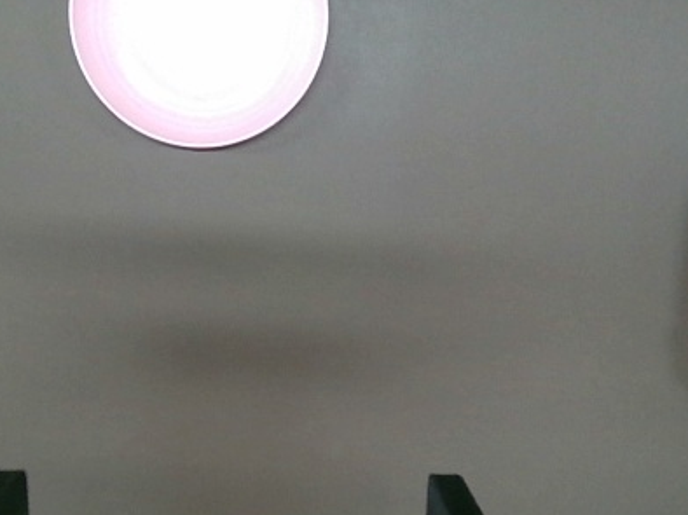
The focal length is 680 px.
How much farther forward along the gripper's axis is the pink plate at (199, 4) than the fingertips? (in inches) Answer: 15.0 inches.
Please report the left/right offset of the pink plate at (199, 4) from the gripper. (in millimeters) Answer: 47 millimeters left.
